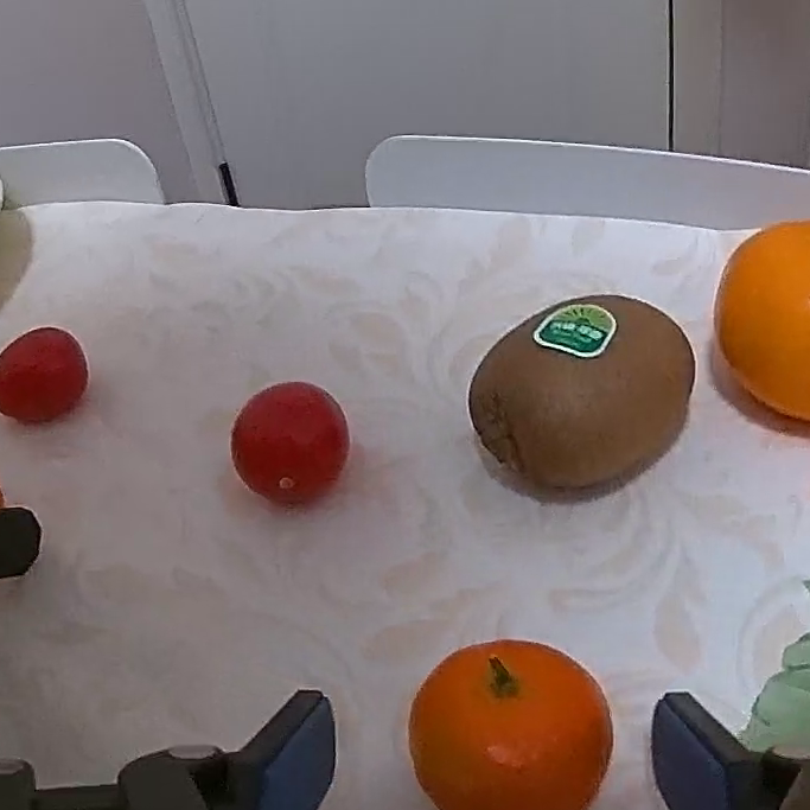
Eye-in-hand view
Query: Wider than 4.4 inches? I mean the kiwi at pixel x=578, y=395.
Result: No
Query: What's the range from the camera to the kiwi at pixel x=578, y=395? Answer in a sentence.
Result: As far as I can tell, the kiwi at pixel x=578, y=395 is 8.1 inches from the camera.
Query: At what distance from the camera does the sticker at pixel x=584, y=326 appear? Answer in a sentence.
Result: As far as I can tell, the sticker at pixel x=584, y=326 is 8.4 inches from the camera.
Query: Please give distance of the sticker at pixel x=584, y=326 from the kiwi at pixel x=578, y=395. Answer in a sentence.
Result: The actual distance between the sticker at pixel x=584, y=326 and the kiwi at pixel x=578, y=395 is close to 0.8 inches.
